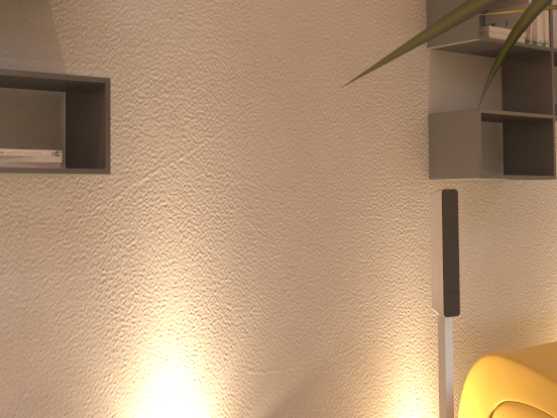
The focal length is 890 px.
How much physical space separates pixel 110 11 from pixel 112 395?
45.8 inches

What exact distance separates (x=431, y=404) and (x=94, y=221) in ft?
5.43

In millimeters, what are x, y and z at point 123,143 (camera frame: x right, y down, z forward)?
(-476, -200, 2731)

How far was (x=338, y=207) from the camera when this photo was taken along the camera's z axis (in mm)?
3292

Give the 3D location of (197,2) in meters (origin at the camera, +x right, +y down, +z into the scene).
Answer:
(-0.27, -0.68, 2.90)

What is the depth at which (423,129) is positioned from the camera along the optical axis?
358 centimetres

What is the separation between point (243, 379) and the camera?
3.03 m

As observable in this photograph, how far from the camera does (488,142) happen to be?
3834 mm

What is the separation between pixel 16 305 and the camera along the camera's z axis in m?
2.52

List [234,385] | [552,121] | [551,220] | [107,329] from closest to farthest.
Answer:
[107,329] < [234,385] < [552,121] < [551,220]

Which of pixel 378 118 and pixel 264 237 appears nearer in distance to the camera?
pixel 264 237

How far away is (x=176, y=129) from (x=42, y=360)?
0.82m

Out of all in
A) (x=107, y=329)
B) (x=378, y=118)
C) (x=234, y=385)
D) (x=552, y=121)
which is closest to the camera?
(x=107, y=329)

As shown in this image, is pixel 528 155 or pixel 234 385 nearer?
pixel 234 385

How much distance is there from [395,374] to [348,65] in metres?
1.19

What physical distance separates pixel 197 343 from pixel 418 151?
124 cm

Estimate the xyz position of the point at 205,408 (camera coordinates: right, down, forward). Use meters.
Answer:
(-0.24, 0.64, 2.93)

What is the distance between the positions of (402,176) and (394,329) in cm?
59

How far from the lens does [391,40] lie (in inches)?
136

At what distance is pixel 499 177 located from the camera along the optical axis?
11.4 ft

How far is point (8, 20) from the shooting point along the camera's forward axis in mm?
2495

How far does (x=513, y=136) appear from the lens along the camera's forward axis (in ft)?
12.6

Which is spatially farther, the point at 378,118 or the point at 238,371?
the point at 378,118
